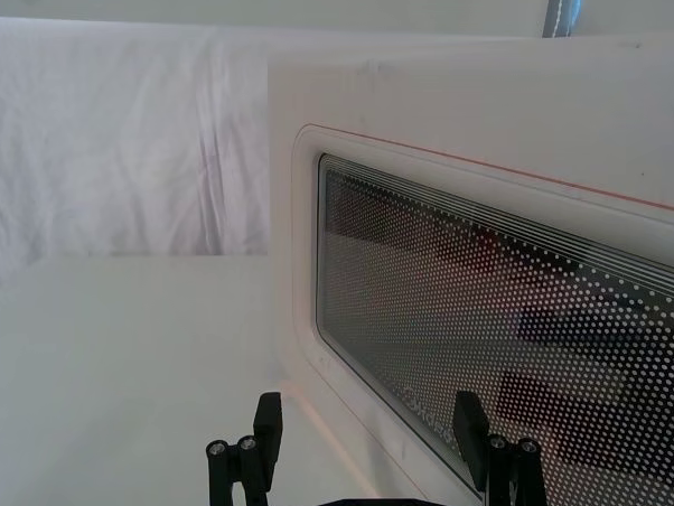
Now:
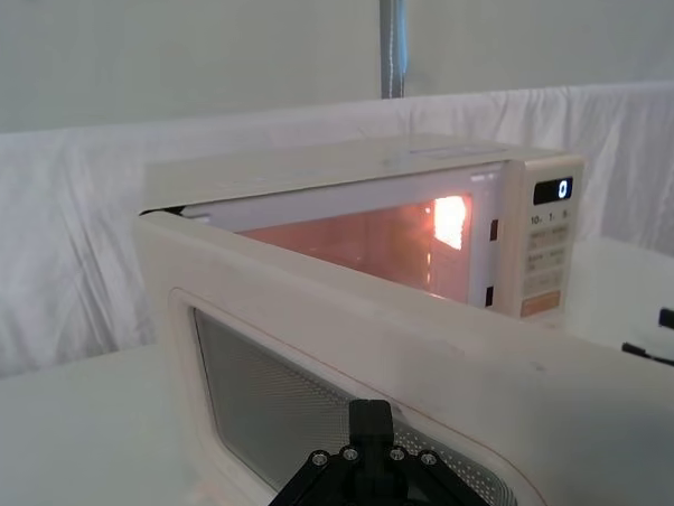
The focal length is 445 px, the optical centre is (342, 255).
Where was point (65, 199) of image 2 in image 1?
[202, 96]
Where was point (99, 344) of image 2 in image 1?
[207, 248]
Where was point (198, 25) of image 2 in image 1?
out of view
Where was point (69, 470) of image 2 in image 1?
[162, 341]
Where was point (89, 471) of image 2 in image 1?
[178, 346]
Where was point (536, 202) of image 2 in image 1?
out of view
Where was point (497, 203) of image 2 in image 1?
out of view
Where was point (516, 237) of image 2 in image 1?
out of view
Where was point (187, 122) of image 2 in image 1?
[331, 33]
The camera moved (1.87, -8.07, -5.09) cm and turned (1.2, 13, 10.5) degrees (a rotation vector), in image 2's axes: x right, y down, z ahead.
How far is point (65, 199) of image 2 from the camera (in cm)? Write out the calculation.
Same point in image 1: (202, 96)
Lens distortion: small
With the camera's turn undone = (202, 96) rotated by (-1.2, -13, -10.5) degrees = (52, 130)
Parallax in y = 130 − 199 = -69 px
Pixels from centre = 130 − 255 = -125 px
Depth = (focal length × move down − pixels from centre × move ahead) ÷ parallax = (445 × (-8.07) − (-125) × (-5.09)) ÷ (-69) = (-3591.15 − 636.25) ÷ (-69) = -4227.4 ÷ (-69) = 61.3 cm
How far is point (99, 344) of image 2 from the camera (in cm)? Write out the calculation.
Same point in image 1: (207, 248)
Lens distortion: small
With the camera's turn undone = (207, 248) rotated by (-1.2, -13, -10.5) degrees = (89, 294)
Parallax in y = 294 − 344 = -50 px
Pixels from centre = 294 − 255 = 39 px
Depth = (focal length × move down − pixels from centre × move ahead) ÷ parallax = (445 × (-8.07) − 39 × (-5.09)) ÷ (-50) = (-3591.15 − (-198.51)) ÷ (-50) = -3392.64 ÷ (-50) = 67.9 cm
